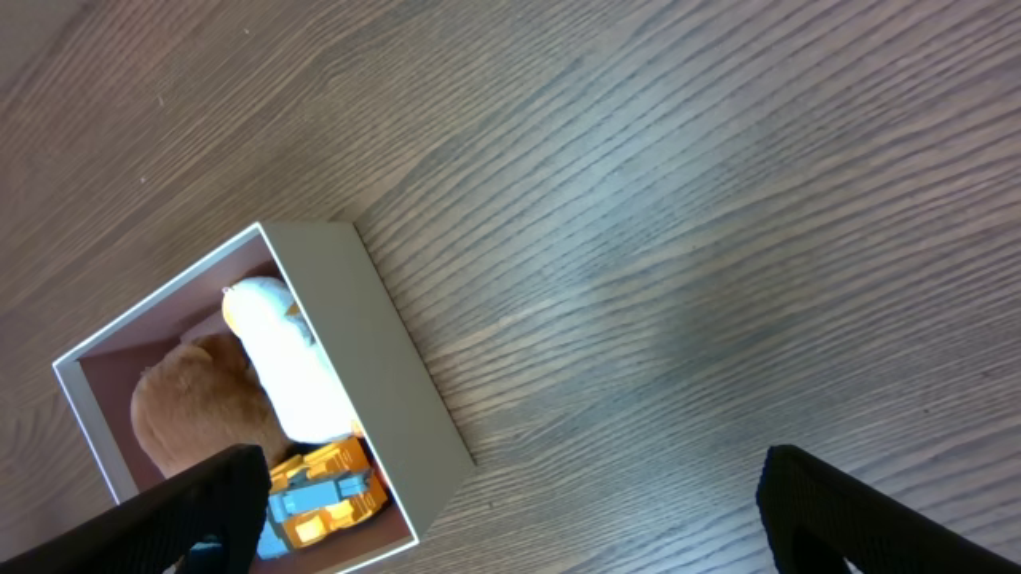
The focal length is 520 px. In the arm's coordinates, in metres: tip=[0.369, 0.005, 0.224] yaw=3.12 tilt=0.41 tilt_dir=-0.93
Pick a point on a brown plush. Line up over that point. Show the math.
Brown plush: pixel (200, 401)
Going straight down, the gripper lands at: (605, 302)
Error right in the image ≈ -0.251 m
Error up in the image ≈ -0.067 m
Image right, in the arm's axes = (cos(yaw), sin(yaw)) = (cos(3.12), sin(3.12)) = (-1.000, 0.022)
Image up, in the arm's axes = (-sin(yaw), cos(yaw)) = (-0.022, -1.000)
Move = error right * image right + error up * image up = -0.251 * (-1.000, 0.022) + (-0.067) * (-0.022, -1.000) = (0.252, 0.061) m
New position = tip + move = (0.369, 0.005) + (0.252, 0.061) = (0.621, 0.066) m
Length of the move = sqrt(0.252^2 + 0.061^2) = 0.259 m
Lined up before moving (within 0.02 m)? 0.259 >= 0.02, so no
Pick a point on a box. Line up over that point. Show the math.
Box: pixel (313, 252)
Going straight down, the gripper lands at: (605, 302)
Error right in the image ≈ -0.167 m
Error up in the image ≈ 0.030 m
Image right, in the arm's axes = (cos(yaw), sin(yaw)) = (cos(3.12), sin(3.12)) = (-1.000, 0.022)
Image up, in the arm's axes = (-sin(yaw), cos(yaw)) = (-0.022, -1.000)
Move = error right * image right + error up * image up = -0.167 * (-1.000, 0.022) + 0.030 * (-0.022, -1.000) = (0.166, -0.034) m
New position = tip + move = (0.369, 0.005) + (0.166, -0.034) = (0.535, -0.029) m
Length of the move = sqrt(0.166^2 + (-0.034)^2) = 0.169 m
Lined up before moving (within 0.02 m)? 0.169 >= 0.02, so no
